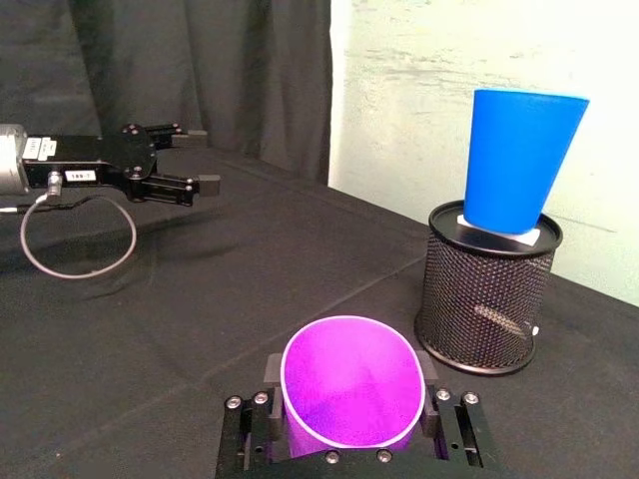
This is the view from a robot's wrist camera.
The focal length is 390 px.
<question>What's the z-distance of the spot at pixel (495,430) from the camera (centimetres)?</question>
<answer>~23.2 centimetres.</answer>
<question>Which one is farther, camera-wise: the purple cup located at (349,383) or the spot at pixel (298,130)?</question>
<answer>The spot at pixel (298,130).</answer>
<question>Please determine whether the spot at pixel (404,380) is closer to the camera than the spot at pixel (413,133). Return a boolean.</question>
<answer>True</answer>
